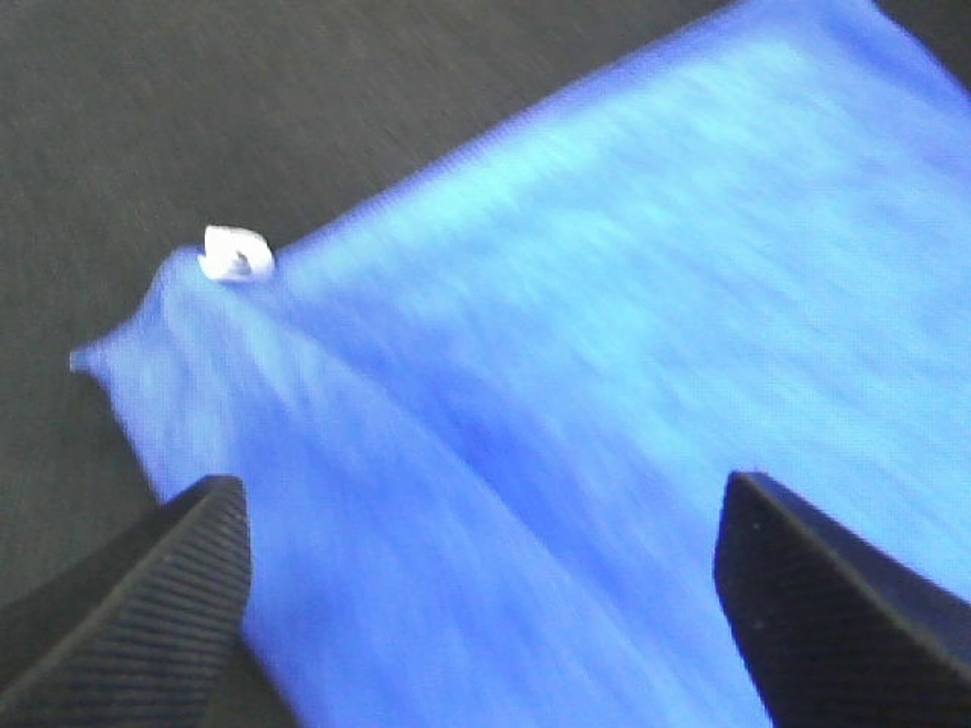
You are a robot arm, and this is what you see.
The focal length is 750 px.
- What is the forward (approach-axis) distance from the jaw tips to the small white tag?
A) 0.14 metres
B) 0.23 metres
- A) 0.14 metres
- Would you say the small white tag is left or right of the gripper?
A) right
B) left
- B) left
